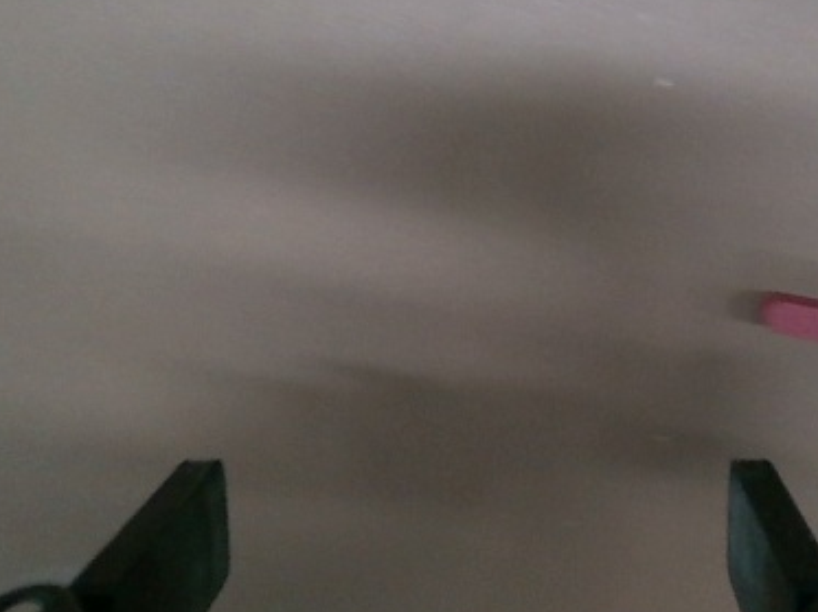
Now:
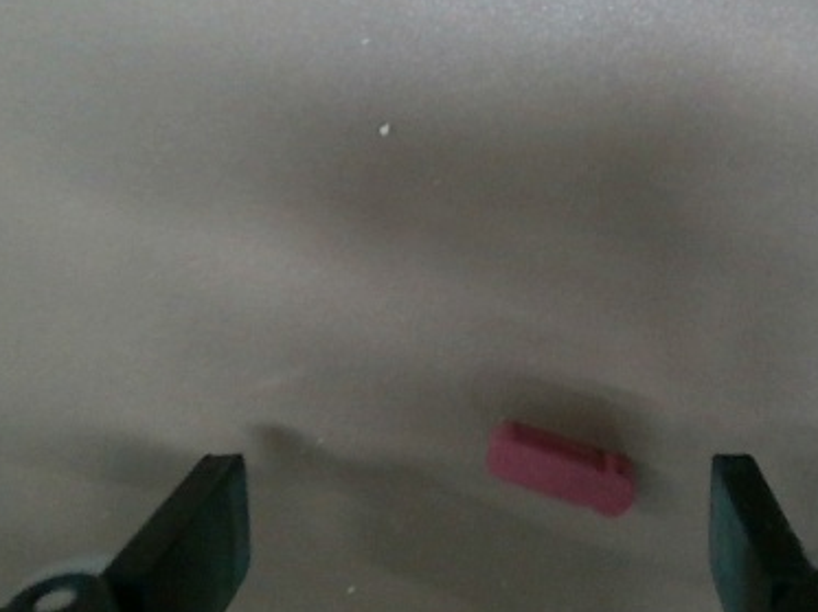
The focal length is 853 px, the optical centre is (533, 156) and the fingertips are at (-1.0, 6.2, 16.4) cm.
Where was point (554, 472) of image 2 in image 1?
out of view
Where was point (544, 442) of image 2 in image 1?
[806, 304]
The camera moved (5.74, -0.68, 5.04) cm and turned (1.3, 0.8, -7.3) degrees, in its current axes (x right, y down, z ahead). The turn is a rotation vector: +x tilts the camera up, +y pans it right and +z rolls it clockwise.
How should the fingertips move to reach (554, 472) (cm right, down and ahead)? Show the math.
In image 1: out of view, so can't triangulate
Depth by eye ≈ 15.8 cm
Right of the camera = (x - centre x) · depth / focal length = (554 - 533) · 15.8 / 853 = 0.4 cm
Down from the camera = (y - centre y) · depth / focal length = (472 - 156) · 15.8 / 853 = 5.9 cm
From the fingertips = (right, down, depth) - fingertips = (0.4, 5.9, 15.8) - (-1.0, 6.2, 16.4) = (1.4, -0.3, -0.6) cm
Would closing now pinch that exact spot? yes
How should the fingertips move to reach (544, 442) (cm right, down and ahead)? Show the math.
In image 1: (806, 304)
Lens distortion: small
With the camera's turn undone = (806, 304) rotated by (-1.3, -0.8, 7.3) degrees = (772, 356)
Parallax in x = 772 - 544 = 228 px
Pixels from centre = 772 - 533 = 239 px
Depth = (focal length · move right - pixels from centre · move ahead) / parallax = (853 · 5.74 - 239 · 5.04) / 228 = (4896.22 - 1204.56) / 228 = 3691.66 / 228 = 16.2 cm
Right of the camera = (x - centre x) · depth / focal length = (544 - 533) · 16.2 / 853 = 0.2 cm
Down from the camera = (y - centre y) · depth / focal length = (442 - 156) · 16.2 / 853 = 5.4 cm
From the fingertips = (right, down, depth) - fingertips = (0.2, 5.4, 16.2) - (-1.0, 6.2, 16.4) = (1.2, -0.8, -0.2) cm
Would closing now pinch that exact spot? yes
